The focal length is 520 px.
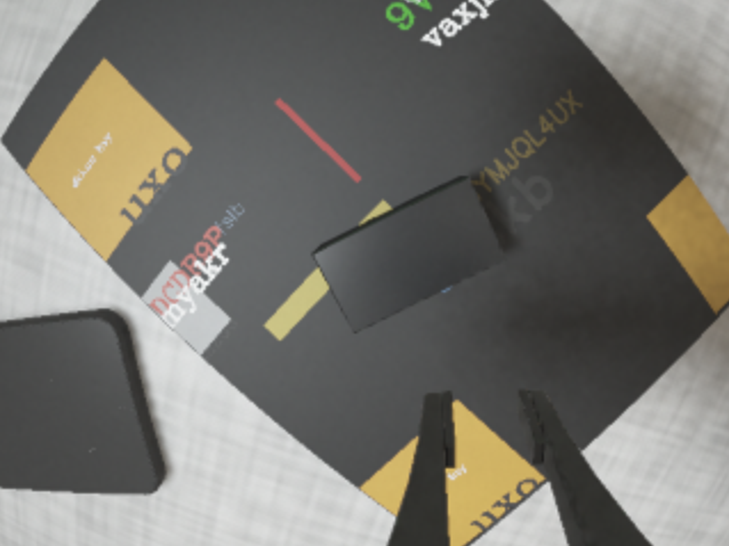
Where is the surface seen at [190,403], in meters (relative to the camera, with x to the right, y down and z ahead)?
(-0.063, 0.045, 0.175)

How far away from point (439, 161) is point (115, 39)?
0.363ft

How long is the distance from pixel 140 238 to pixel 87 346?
0.04 metres

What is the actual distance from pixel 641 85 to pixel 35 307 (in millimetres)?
228

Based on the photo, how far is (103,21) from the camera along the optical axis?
143mm

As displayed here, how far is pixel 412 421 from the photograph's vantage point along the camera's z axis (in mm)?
161

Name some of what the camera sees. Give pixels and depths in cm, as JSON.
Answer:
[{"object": "book", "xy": [350, 108], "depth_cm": 14.5}, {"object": "block", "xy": [410, 254], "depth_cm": 13.2}, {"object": "phone", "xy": [30, 405], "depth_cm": 17.0}]

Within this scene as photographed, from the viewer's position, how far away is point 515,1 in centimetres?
13.7

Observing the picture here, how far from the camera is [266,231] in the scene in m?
0.15

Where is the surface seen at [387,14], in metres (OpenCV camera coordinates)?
(0.004, -0.075, 0.140)

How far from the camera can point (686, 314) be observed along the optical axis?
15.1 centimetres

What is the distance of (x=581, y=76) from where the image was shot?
0.458 feet

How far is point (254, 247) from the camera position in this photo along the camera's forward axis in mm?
154

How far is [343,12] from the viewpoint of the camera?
14.0 cm
